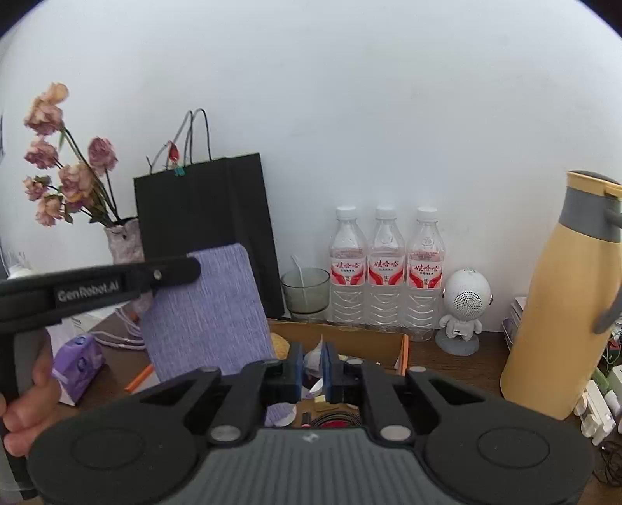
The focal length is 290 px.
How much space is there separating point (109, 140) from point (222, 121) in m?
0.378

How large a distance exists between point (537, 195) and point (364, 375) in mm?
464

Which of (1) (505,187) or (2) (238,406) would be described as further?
(1) (505,187)

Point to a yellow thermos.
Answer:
(564,311)

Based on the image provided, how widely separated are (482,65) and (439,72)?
77mm

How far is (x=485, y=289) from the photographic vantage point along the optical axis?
0.387m

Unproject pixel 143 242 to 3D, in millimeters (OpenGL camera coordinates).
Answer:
(-334, 74, -499)

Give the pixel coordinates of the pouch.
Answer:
[206, 315]

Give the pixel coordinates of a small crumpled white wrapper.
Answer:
(313, 359)

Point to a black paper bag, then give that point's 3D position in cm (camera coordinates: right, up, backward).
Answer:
(206, 225), at (-16.9, 8.6, -43.3)

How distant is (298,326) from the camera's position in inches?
17.08

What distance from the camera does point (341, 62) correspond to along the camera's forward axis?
0.360m

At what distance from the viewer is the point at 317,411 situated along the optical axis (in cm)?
34.9

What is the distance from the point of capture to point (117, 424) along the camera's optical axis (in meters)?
0.050

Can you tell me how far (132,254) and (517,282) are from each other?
0.751 m

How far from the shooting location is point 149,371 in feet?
1.115

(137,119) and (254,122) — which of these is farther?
(137,119)

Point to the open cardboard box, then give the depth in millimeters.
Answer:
(350, 338), 413 millimeters

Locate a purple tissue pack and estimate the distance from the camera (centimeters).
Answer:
(78, 365), 36.9 centimeters

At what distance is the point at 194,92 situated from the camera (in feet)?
1.461

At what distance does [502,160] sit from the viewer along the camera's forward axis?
0.349m

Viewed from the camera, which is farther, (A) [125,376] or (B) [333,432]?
(A) [125,376]

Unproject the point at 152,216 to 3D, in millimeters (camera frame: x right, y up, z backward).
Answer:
(-298, 117, -469)
